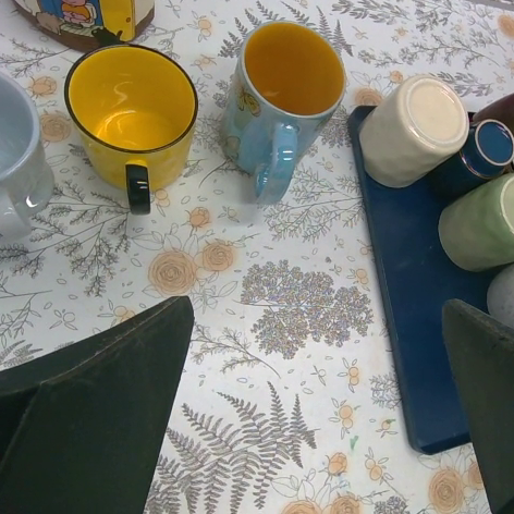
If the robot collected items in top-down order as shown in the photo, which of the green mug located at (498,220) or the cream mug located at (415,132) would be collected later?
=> the green mug
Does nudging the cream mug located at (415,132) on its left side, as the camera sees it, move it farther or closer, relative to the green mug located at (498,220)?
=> closer
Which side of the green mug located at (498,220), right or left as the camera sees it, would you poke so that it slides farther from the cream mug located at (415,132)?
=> left
